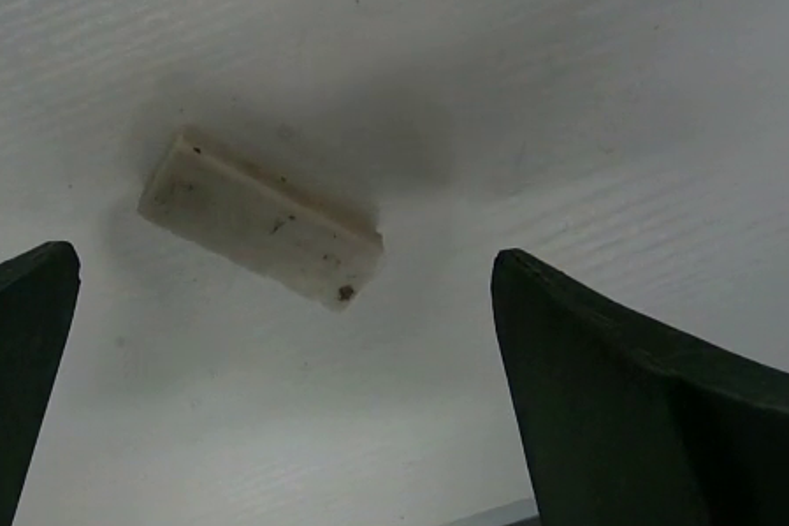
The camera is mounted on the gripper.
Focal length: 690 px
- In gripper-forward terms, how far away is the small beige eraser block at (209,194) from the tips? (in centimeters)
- about 1.0 centimeters
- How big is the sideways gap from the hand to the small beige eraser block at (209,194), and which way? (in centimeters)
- left 1.5 centimeters
